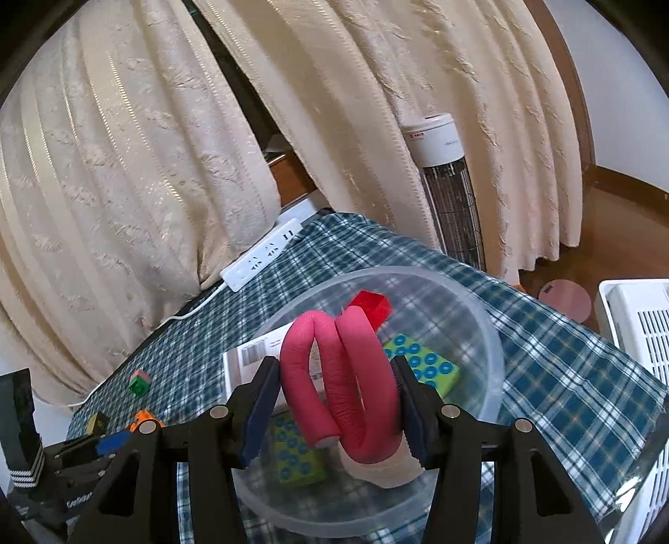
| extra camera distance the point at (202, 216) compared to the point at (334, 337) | 0.363 metres. |
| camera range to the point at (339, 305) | 0.269 metres. |
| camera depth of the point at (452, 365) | 0.154 metres. |
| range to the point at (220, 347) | 0.342 metres. |
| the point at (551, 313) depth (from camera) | 0.149 metres. |
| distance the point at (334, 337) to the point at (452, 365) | 0.089 metres. |
